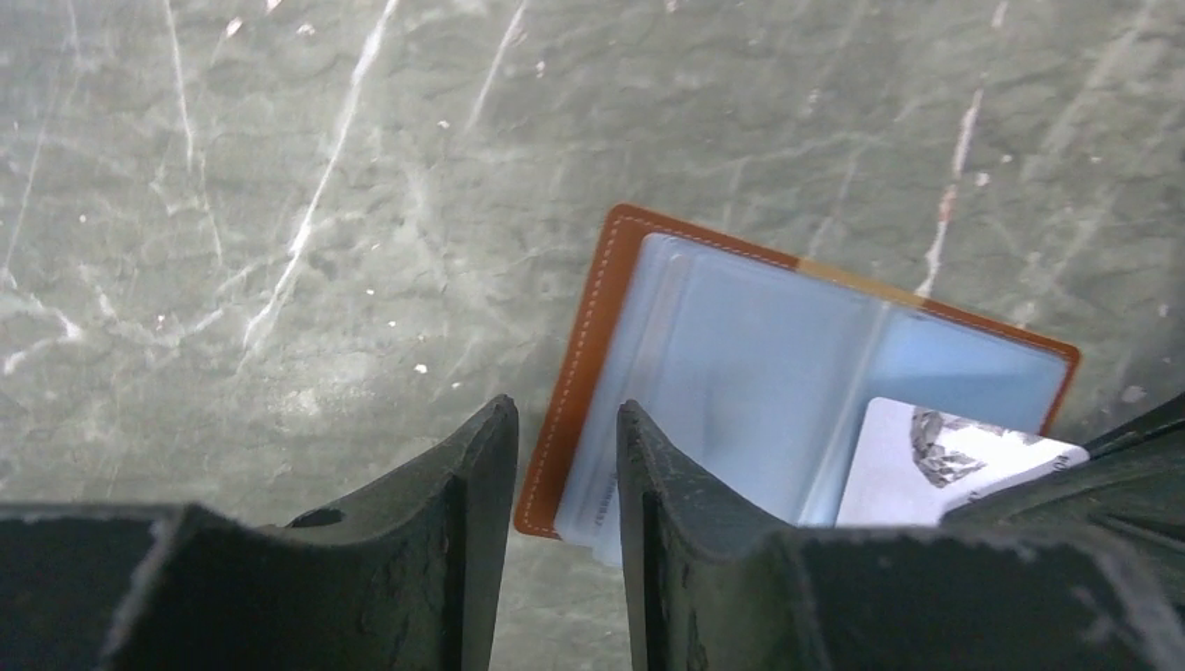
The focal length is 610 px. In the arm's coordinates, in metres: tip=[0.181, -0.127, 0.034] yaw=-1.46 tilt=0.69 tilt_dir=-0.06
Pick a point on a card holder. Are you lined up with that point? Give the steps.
Card holder: pixel (751, 341)
Going straight down, the gripper lands at: (555, 375)
Error right in the image ≈ 0.058 m
Error up in the image ≈ 0.011 m
Image right, in the arm's axes = (cos(yaw), sin(yaw)) = (cos(-1.46), sin(-1.46)) = (0.111, -0.994)
Image up, in the arm's axes = (-sin(yaw), cos(yaw)) = (0.994, 0.111)
Move = error right × image right + error up × image up = 0.058 × (0.111, -0.994) + 0.011 × (0.994, 0.111) = (0.017, -0.056) m
Target = tip + move = (0.181, -0.127) + (0.017, -0.056) = (0.198, -0.183) m
Length of the move = √(0.017² + (-0.056)²) = 0.059 m
Lined up (within 0.02 m)? 0.059 ≥ 0.02, so no
